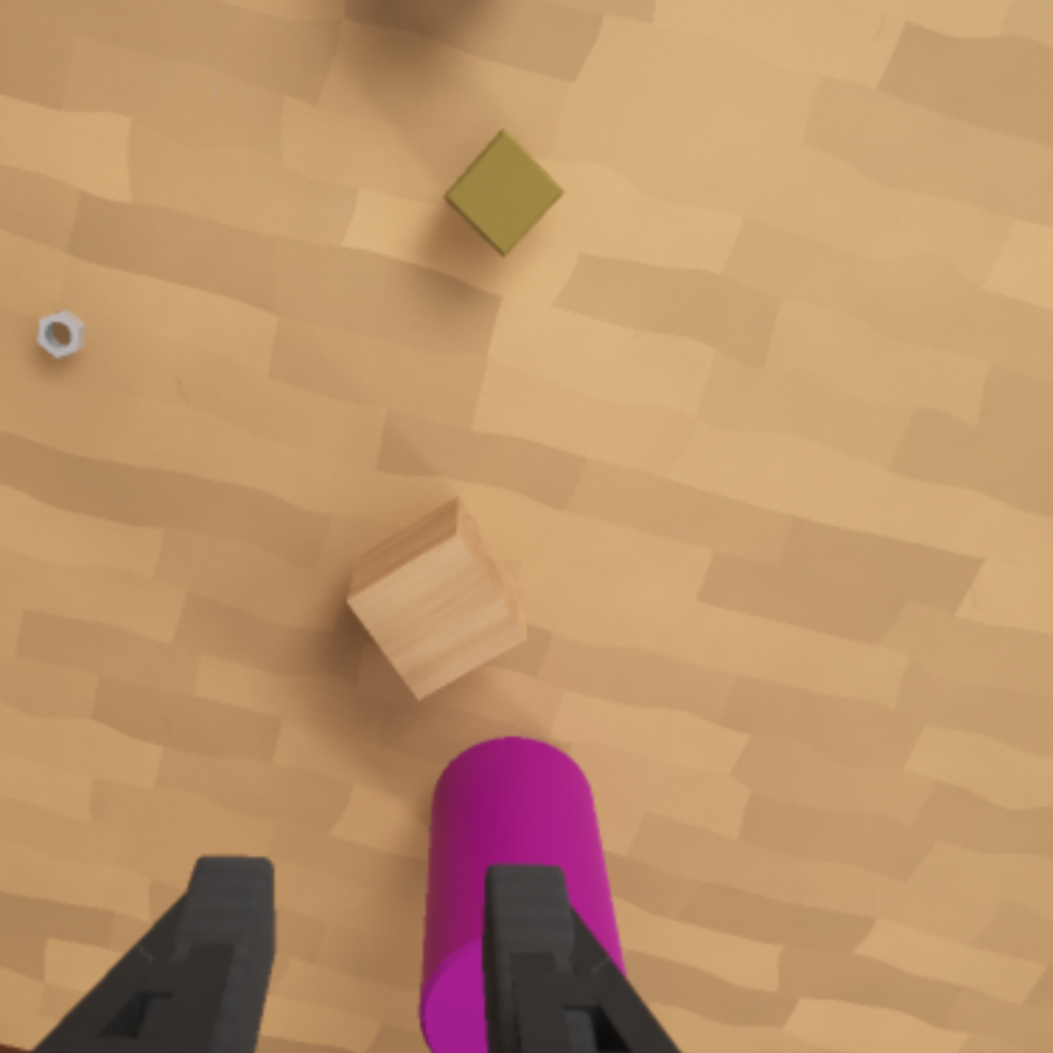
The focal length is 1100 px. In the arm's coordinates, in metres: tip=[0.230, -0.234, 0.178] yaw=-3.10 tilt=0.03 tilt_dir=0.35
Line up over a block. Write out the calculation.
Block: pixel (438, 597)
Spot straight below the gripper: (438, 432)
Error right in the picture ≈ 0.002 m
Error up in the picture ≈ -0.031 m
Picture right, in the arm's axes = (cos(yaw), sin(yaw)) = (cos(-3.10), sin(-3.10)) = (-0.999, -0.042)
Picture up, in the arm's axes = (-sin(yaw), cos(yaw)) = (0.042, -0.999)
Move = error right × picture right + error up × picture up = 0.002 × (-0.999, -0.042) + (-0.031) × (0.042, -0.999) = (-0.003, 0.031) m
Target = tip + move = (0.230, -0.234) + (-0.003, 0.031) = (0.227, -0.203) m
Distance to move = √((-0.003)² + 0.031²) = 0.031 m
Already lined up (within 0.02 m)? 0.031 ≥ 0.02, so no
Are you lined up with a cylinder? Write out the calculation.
Cylinder: pixel (474, 830)
Spot straight below the gripper: (438, 432)
Error right in the picture ≈ 0.012 m
Error up in the picture ≈ -0.087 m
Picture right, in the arm's axes = (cos(yaw), sin(yaw)) = (cos(-3.10), sin(-3.10)) = (-0.999, -0.042)
Picture up, in the arm's axes = (-sin(yaw), cos(yaw)) = (0.042, -0.999)
Move = error right × picture right + error up × picture up = 0.012 × (-0.999, -0.042) + (-0.087) × (0.042, -0.999) = (-0.016, 0.086) m
Target = tip + move = (0.230, -0.234) + (-0.016, 0.086) = (0.214, -0.148) m
Distance to move = √((-0.016)² + 0.086²) = 0.087 m
Lined up (within 0.02 m)? 0.087 ≥ 0.02, so no
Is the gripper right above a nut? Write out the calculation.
Nut: pixel (49, 334)
Spot straight below the gripper: (438, 432)
Error right in the picture ≈ -0.095 m
Error up in the picture ≈ 0.023 m
Picture right, in the arm's axes = (cos(yaw), sin(yaw)) = (cos(-3.10), sin(-3.10)) = (-0.999, -0.042)
Picture up, in the arm's axes = (-sin(yaw), cos(yaw)) = (0.042, -0.999)
Move = error right × picture right + error up × picture up = -0.095 × (-0.999, -0.042) + 0.023 × (0.042, -0.999) = (0.096, -0.019) m
Target = tip + move = (0.230, -0.234) + (0.096, -0.019) = (0.326, -0.253) m
Distance to move = √(0.096² + (-0.019)²) = 0.098 m
Lined up (within 0.02 m)? 0.098 ≥ 0.02, so no
